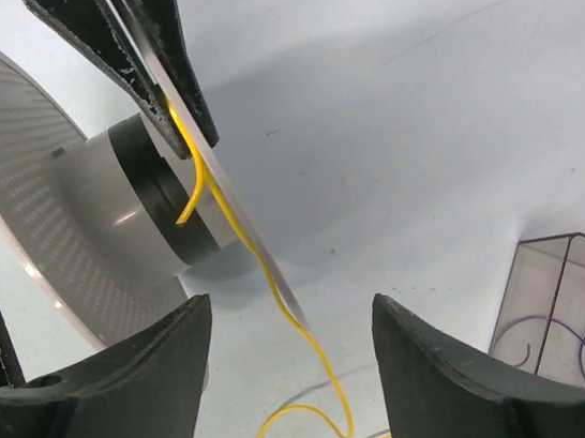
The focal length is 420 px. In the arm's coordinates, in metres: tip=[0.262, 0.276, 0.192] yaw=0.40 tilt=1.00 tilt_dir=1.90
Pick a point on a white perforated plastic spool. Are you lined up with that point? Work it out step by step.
White perforated plastic spool: pixel (9, 133)
Spot straight below the gripper: (271, 303)
Gap right in the image ≈ -0.102 m
Gap up in the image ≈ 0.062 m
Image right, in the arm's axes = (cos(yaw), sin(yaw)) = (cos(0.40), sin(0.40)) = (0.921, 0.389)
Image up, in the arm's axes = (-sin(yaw), cos(yaw)) = (-0.389, 0.921)
Move = gap right * image right + gap up * image up = -0.102 * (0.921, 0.389) + 0.062 * (-0.389, 0.921) = (-0.118, 0.017) m
Goal = tip + move = (0.262, 0.276) + (-0.118, 0.017) = (0.144, 0.293) m
Length of the move = sqrt((-0.118)^2 + 0.017^2) = 0.119 m
Lined up (within 0.02 m)? 0.119 >= 0.02, so no
